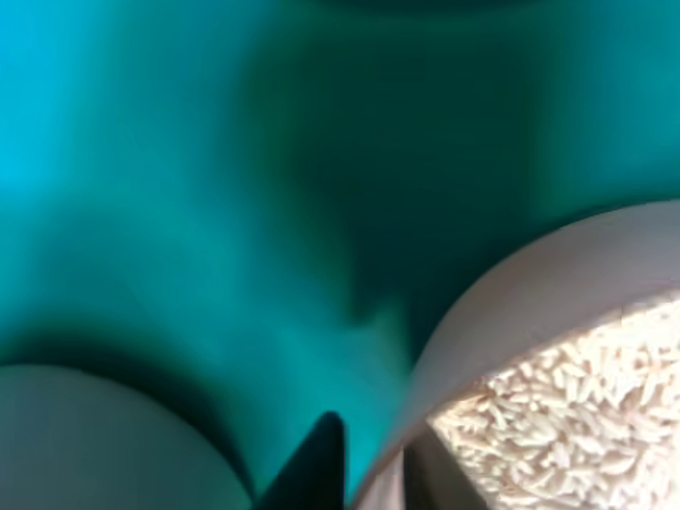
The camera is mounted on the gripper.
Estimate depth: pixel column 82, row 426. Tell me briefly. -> Pixel column 82, row 426 appears at a camera distance of 10.9 cm.
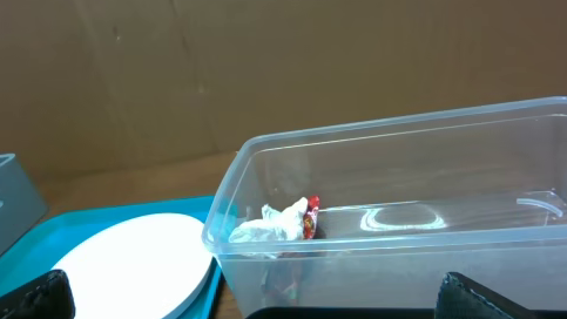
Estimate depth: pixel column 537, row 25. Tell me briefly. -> Pixel column 537, row 25 appears at a camera distance of 52.7 cm.
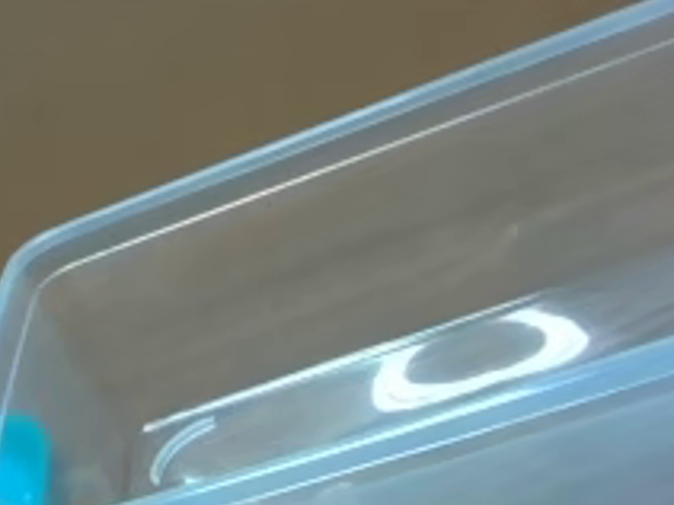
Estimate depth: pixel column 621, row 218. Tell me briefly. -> Pixel column 621, row 218 appears at a camera distance of 41.9 cm.
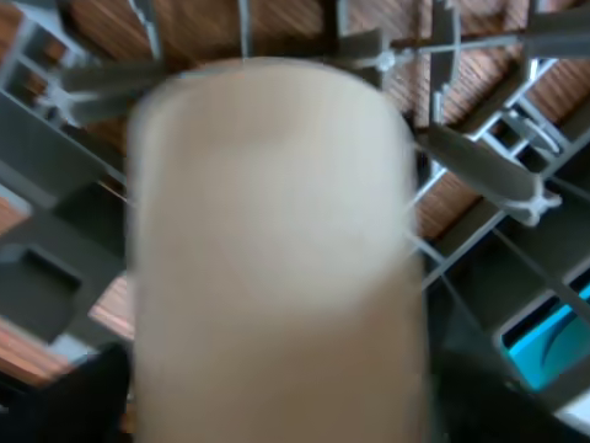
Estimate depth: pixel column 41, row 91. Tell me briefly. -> Pixel column 41, row 91 appears at a camera distance of 16.5 cm.
